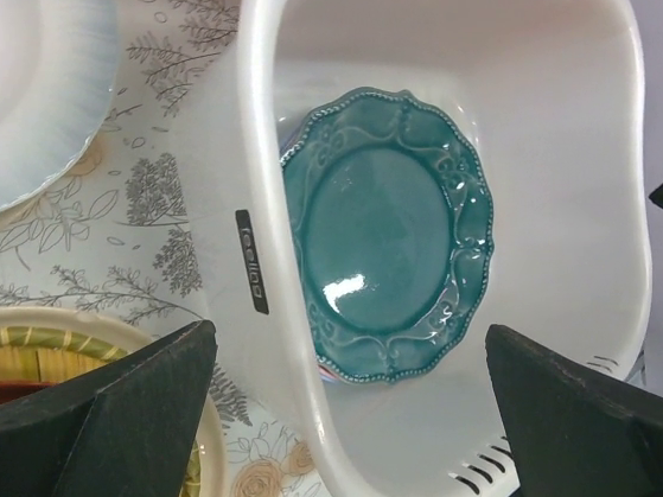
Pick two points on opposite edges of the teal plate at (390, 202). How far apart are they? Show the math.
Actual size ≈ 20.2 cm
Opposite edges: (367, 88), (421, 372)
Apparent size = sqrt((421 - 367)^2 + (372 - 88)^2) = 289 px
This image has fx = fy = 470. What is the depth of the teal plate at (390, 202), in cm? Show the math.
Depth = focal length * actual size / apparent size = 470 * 20.2 / 289 = 32.9 cm
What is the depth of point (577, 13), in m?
0.317
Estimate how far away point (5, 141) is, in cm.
18.9
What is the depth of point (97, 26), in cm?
20.4
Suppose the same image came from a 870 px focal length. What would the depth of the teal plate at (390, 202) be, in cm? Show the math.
Depth = focal length * actual size / apparent size = 870 * 20.2 / 289 = 60.8 cm
